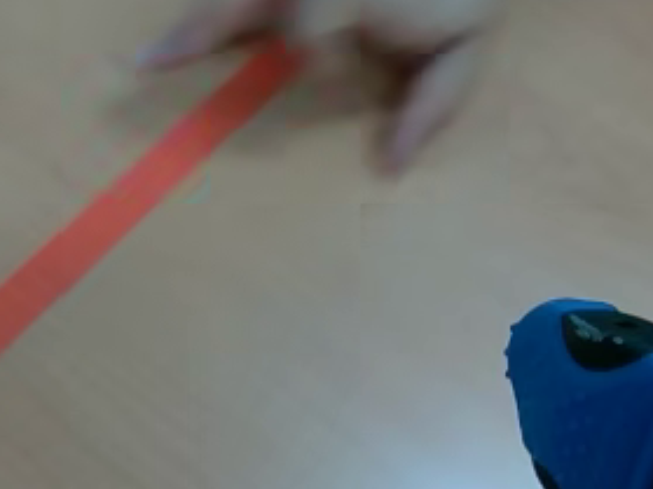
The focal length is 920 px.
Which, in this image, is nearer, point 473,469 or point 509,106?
point 473,469

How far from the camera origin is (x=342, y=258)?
14.44 inches

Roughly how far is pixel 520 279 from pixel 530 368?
267mm

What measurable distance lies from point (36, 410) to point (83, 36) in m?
0.179

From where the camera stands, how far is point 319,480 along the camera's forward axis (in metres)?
0.317

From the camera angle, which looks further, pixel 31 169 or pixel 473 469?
pixel 31 169

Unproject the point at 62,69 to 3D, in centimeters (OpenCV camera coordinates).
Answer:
(-11.5, -7.7, 39.6)

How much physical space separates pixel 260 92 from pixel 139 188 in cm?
7.3

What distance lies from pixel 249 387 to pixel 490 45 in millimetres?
207

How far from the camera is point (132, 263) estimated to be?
351 mm

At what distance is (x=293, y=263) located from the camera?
1.187ft

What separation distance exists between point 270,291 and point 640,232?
0.158 metres

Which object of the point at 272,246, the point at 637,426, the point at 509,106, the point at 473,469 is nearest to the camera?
the point at 637,426

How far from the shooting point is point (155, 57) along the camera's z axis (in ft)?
1.312

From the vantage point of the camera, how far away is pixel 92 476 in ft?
0.998

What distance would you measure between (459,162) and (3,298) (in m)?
0.197

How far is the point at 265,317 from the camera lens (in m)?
0.347

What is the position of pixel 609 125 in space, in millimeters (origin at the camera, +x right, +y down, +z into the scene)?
(124, -52, 424)

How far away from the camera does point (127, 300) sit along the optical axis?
0.341 meters

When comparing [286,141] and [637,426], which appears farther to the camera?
[286,141]

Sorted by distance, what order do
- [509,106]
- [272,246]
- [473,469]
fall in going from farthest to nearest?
[509,106], [272,246], [473,469]

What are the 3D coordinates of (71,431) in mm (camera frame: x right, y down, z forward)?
(-89, 66, 311)

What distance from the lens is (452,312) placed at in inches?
14.23
